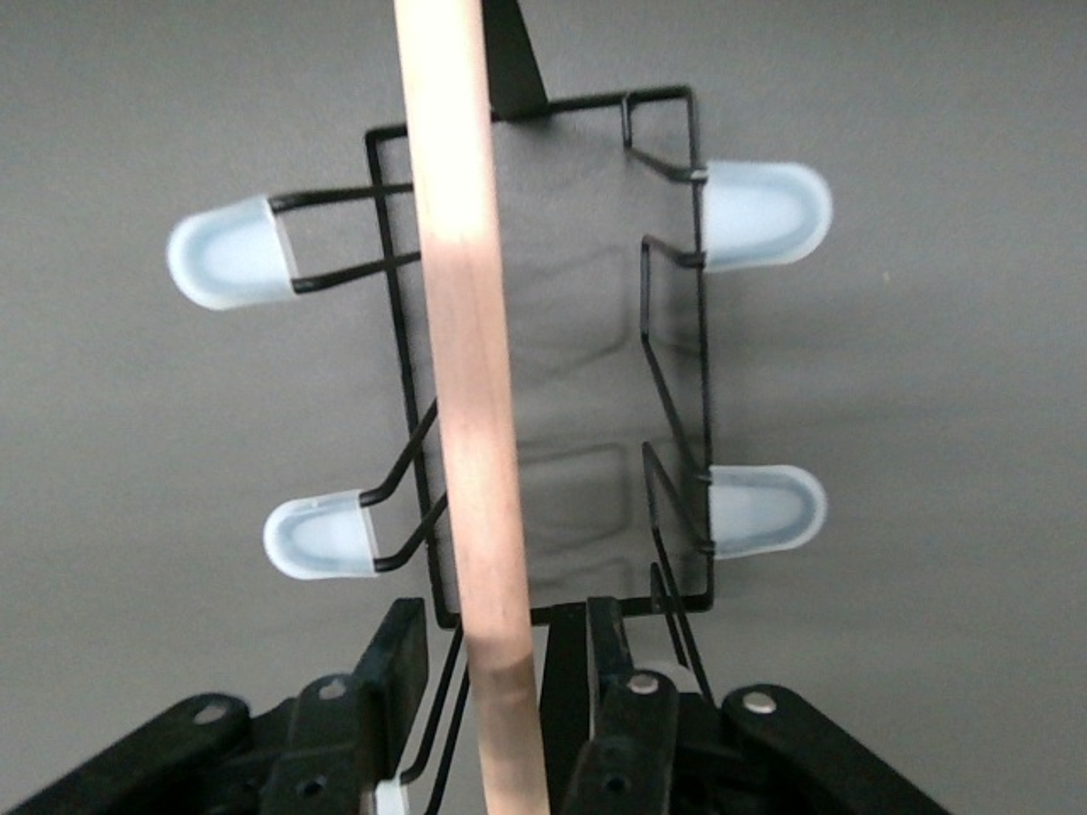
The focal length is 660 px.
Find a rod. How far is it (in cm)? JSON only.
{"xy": [478, 391], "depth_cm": 11.2}
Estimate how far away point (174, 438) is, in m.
0.310
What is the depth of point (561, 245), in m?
0.278
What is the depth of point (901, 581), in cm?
30.7
